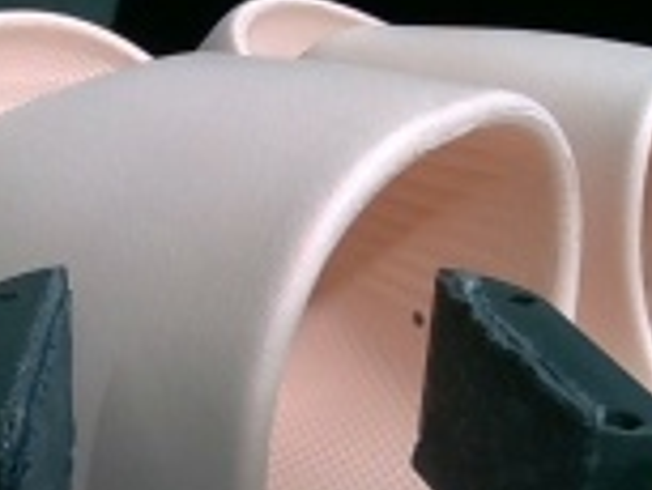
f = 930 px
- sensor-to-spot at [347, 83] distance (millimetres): 117
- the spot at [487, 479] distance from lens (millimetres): 89
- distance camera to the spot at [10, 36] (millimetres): 195
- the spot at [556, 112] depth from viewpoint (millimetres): 178
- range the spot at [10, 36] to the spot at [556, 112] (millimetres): 112
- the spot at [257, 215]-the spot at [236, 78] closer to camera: spot at [257, 215]
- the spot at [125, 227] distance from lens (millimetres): 109
